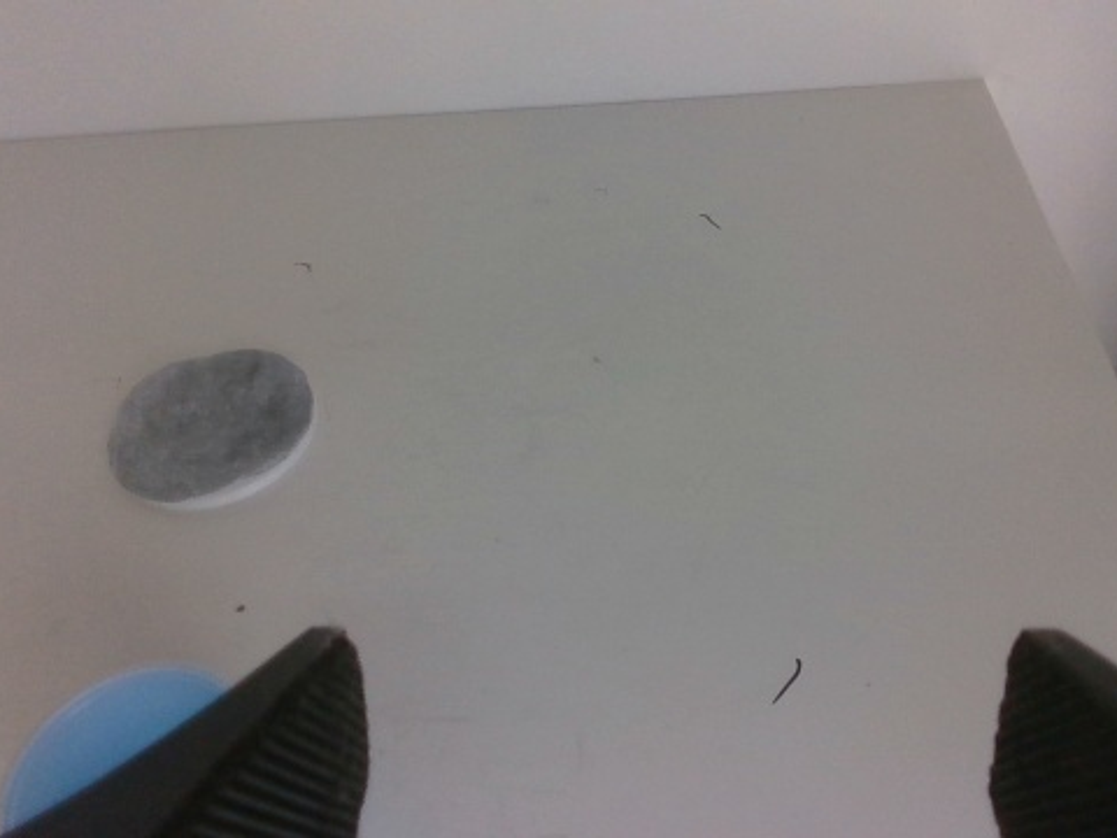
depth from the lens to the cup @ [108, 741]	29.7 centimetres
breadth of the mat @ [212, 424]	9.1 centimetres
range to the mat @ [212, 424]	46.3 centimetres
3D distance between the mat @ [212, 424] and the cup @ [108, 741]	19.2 centimetres
